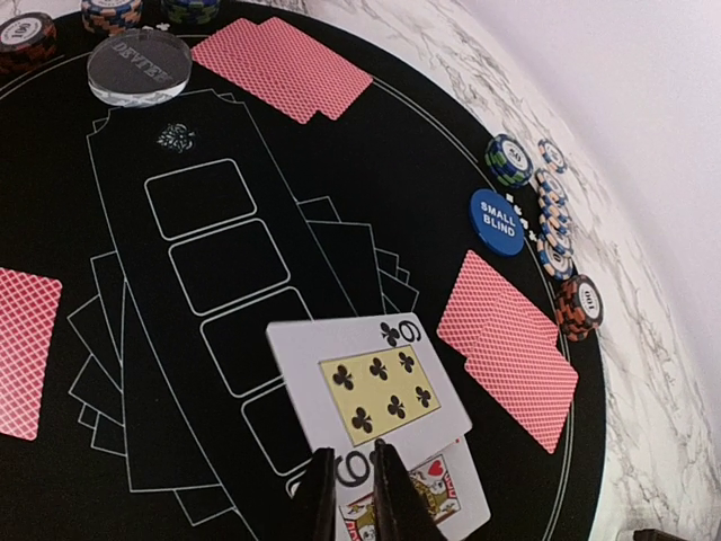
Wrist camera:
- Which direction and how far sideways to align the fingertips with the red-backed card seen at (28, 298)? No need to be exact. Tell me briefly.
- 13 cm to the left.
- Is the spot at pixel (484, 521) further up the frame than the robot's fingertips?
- No.
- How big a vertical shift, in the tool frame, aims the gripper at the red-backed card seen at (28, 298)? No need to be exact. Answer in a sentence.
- That's 3 cm up, gripper frame.
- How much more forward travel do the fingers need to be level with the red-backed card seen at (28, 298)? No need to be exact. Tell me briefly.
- Estimated 4 cm.
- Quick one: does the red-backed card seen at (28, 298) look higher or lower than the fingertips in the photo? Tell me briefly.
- The red-backed card seen at (28, 298) is higher in the photo.
